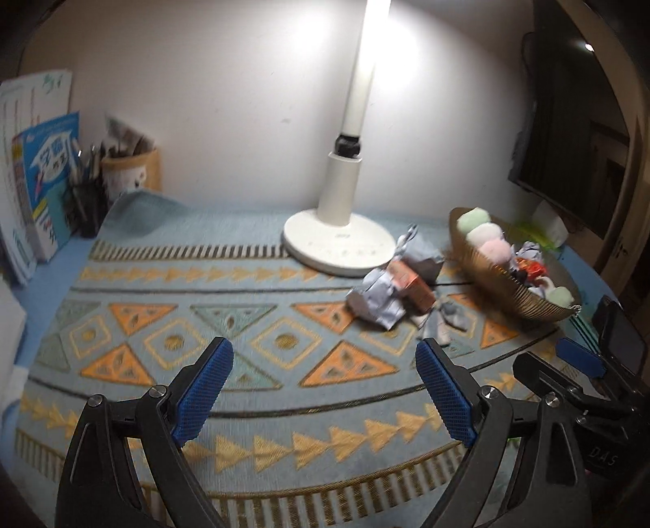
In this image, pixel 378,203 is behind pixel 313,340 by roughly 21.7 centimeters.
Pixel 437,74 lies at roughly 29.4 centimeters from the camera.
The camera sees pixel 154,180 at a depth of 27.6 centimeters.
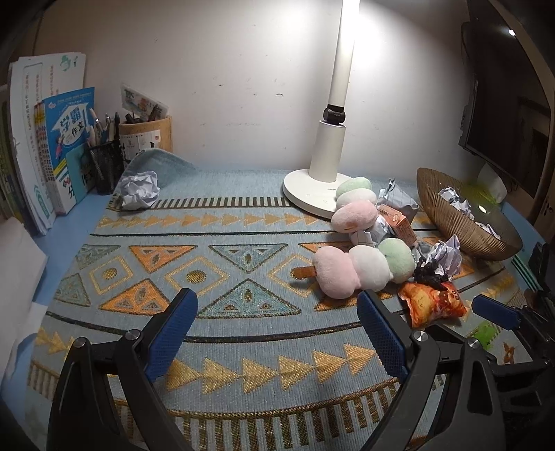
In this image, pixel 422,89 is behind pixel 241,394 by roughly 20.2 centimeters.
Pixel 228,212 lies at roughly 27.9 centimeters from the camera.
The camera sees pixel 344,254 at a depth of 19.2 centimeters.
